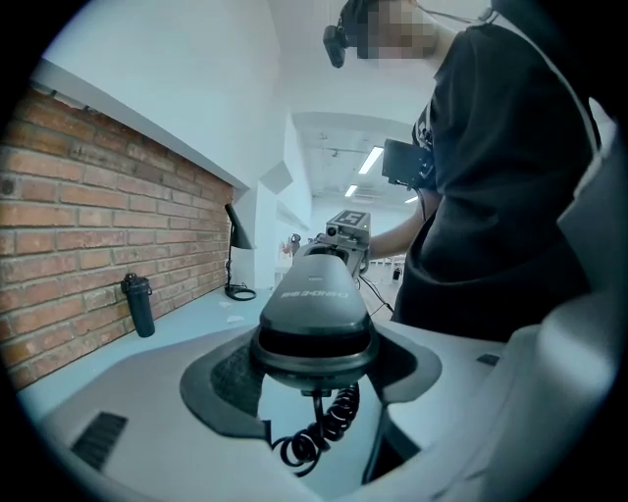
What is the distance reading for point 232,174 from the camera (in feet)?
2.179

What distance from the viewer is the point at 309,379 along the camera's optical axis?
0.221ft

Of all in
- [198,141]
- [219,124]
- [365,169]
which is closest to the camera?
[198,141]

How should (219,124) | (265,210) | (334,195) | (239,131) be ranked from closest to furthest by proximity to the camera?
(219,124) → (239,131) → (265,210) → (334,195)

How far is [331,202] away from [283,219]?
2626 millimetres

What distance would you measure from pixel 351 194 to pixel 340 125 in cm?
347.3

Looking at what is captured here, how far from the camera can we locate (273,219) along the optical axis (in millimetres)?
1226

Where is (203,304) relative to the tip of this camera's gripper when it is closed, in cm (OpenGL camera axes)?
(-52.6, -21.2, -47.6)

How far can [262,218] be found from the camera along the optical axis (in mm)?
1003

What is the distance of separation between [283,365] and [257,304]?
0.695 metres

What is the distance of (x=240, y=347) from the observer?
73mm

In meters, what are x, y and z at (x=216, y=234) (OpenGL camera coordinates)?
(-0.567, 0.081, -0.781)

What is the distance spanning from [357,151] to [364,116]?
208.9 cm

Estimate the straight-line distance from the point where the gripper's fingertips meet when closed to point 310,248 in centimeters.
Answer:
17.3

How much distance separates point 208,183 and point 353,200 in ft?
14.152

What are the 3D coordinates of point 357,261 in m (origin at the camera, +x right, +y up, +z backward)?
(0.071, -0.020, -0.231)

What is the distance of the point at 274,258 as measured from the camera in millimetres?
1295

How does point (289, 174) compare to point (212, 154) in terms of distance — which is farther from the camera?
point (289, 174)

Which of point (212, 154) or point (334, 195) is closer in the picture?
point (212, 154)

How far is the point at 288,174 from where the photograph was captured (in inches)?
42.22

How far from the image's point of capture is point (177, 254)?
0.511m

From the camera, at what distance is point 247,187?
864 mm

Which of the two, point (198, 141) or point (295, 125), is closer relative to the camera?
point (198, 141)

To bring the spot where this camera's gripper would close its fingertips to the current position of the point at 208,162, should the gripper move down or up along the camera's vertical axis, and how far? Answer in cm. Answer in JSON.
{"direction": "up", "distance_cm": 42.8}

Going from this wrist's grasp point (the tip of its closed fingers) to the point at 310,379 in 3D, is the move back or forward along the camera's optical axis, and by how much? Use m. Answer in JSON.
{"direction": "back", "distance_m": 0.043}

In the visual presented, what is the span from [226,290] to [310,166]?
3.650m

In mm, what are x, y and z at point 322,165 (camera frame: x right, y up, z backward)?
(235, 2101, -3432)
